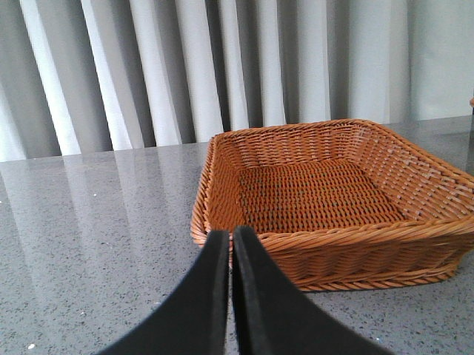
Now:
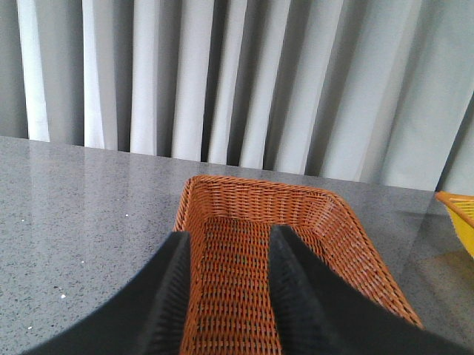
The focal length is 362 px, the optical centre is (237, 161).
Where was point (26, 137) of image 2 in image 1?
[59, 155]
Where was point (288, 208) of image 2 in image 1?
[318, 145]
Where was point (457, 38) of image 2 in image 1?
out of view
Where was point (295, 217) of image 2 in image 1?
[327, 152]
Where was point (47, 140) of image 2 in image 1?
[79, 152]
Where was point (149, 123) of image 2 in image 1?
[168, 113]
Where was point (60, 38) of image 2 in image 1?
[71, 52]
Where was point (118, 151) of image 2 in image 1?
[145, 148]
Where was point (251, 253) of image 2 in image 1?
[288, 186]
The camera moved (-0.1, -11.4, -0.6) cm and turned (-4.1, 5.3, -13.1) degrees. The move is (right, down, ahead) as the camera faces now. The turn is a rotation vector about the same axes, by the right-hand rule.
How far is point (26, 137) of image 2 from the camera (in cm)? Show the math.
Same point in image 1: (59, 155)
Lens distortion: small
Without the rotation = (59, 155) rotated by (4.1, -5.3, 13.1) degrees = (23, 82)
Shift in y = 82 − 137 = -55 px
Pixels from centre = 82 − 161 = -79 px
Depth = (focal length × move down − pixels from centre × move ahead) ÷ shift = (362 × (-11.4) − (-79) × (-0.6)) ÷ (-55) = (-4126.8 − 47.4) ÷ (-55) = -4174.2 ÷ (-55) = 75.9 cm
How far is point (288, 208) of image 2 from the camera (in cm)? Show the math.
Same point in image 1: (318, 145)
Lens distortion: small
Without the rotation = (318, 145) rotated by (4.1, -5.3, 13.1) degrees = (288, 134)
Shift in y = 134 − 208 = -74 px
Pixels from centre = 134 − 161 = -27 px
Depth = (focal length × move down − pixels from centre × move ahead) ÷ shift = (362 × (-11.4) − (-27) × (-0.6)) ÷ (-74) = (-4126.8 − 16.2) ÷ (-74) = -4143 ÷ (-74) = 56.0 cm
